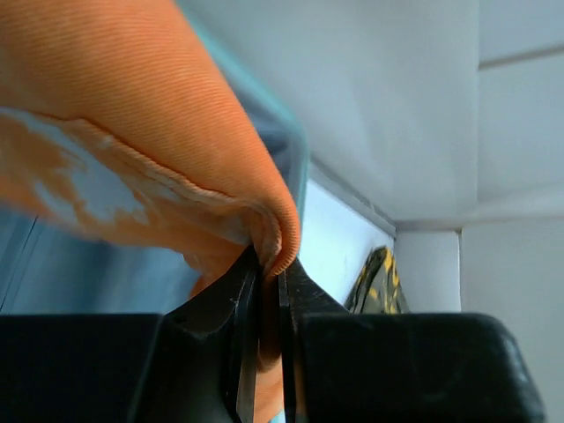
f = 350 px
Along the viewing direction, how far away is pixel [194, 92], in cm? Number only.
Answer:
10.1
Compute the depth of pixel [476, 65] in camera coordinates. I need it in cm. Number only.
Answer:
43.4
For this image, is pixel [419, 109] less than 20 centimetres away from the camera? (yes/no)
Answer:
No
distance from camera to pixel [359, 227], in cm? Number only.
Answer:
78.4
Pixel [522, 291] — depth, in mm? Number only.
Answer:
785
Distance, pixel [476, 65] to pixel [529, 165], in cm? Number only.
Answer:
32.0
